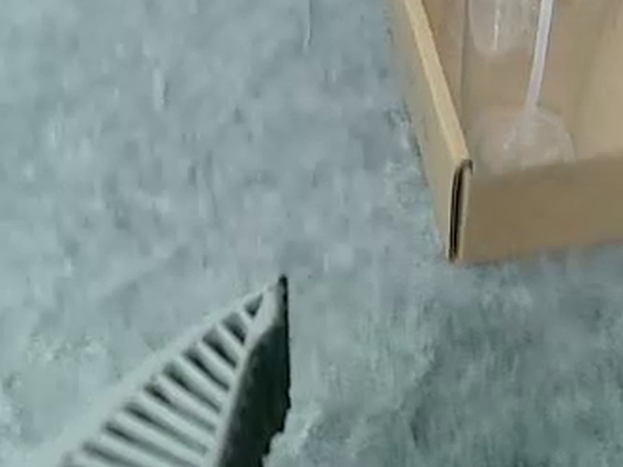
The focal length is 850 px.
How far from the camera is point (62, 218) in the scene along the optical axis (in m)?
0.276

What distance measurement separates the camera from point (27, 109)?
30.5 cm

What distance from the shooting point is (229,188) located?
0.892ft

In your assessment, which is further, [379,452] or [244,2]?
[244,2]

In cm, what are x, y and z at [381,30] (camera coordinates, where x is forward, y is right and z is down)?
(30.3, 2.5, -7.4)

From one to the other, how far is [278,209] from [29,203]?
8.2 centimetres

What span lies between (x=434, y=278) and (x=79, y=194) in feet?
0.390

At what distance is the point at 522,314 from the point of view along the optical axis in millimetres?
234

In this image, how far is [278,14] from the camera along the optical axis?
31.5cm

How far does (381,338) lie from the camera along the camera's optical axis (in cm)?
23.7

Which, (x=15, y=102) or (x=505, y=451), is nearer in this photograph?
(x=505, y=451)

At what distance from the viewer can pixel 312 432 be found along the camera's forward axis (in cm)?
22.6

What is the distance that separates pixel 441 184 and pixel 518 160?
0.114ft

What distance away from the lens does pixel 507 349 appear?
0.753 ft

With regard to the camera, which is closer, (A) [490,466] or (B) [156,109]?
(A) [490,466]

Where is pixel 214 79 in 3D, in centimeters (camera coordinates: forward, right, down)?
(30.1, -3.4, -5.5)

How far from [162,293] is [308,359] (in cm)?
4.9

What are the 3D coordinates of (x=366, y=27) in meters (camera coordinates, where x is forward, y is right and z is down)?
(0.305, 0.020, -0.076)

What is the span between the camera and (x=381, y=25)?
30.4 cm

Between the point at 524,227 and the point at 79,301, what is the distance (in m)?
0.131

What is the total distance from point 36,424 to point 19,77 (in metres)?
0.135
